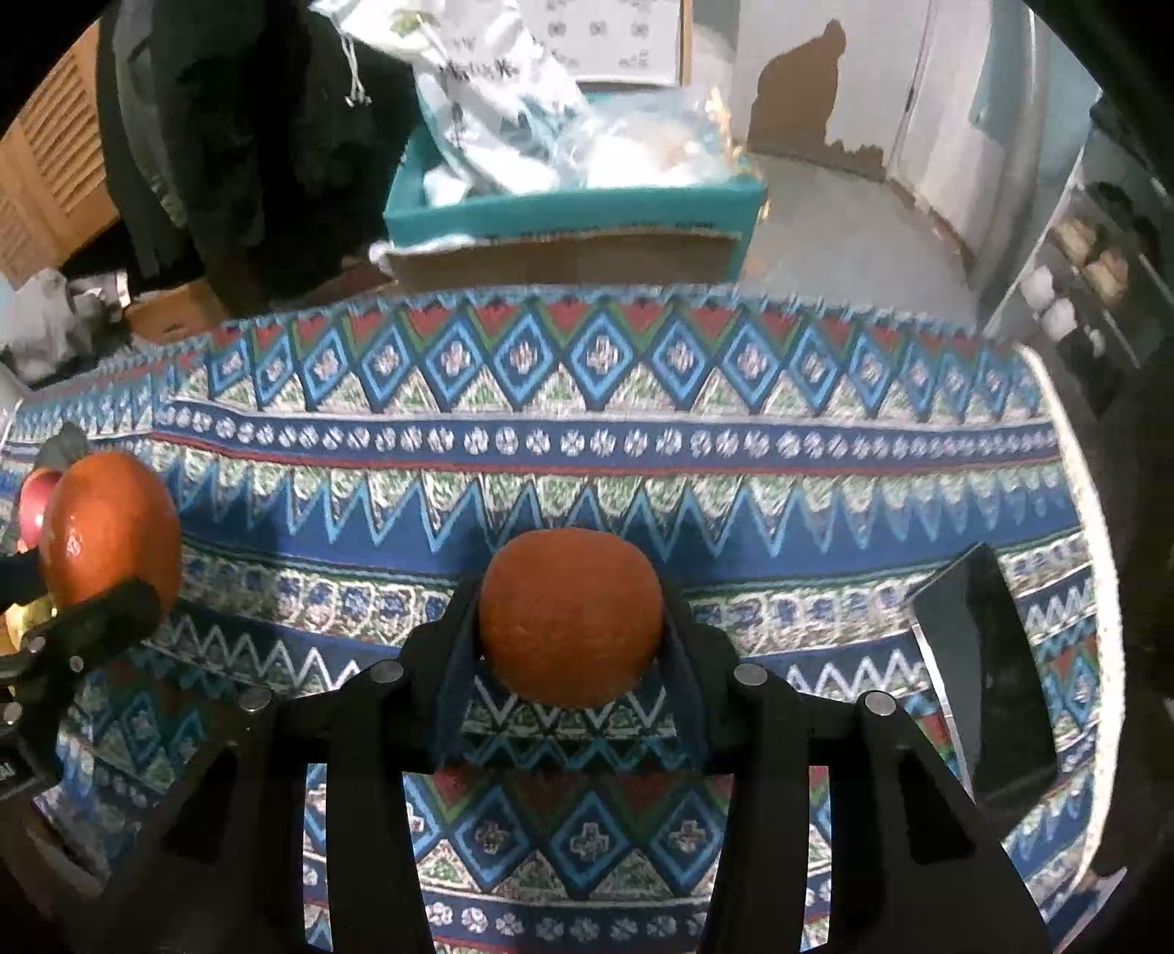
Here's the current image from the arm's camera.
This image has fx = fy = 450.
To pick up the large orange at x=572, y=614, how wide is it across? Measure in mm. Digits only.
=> 41
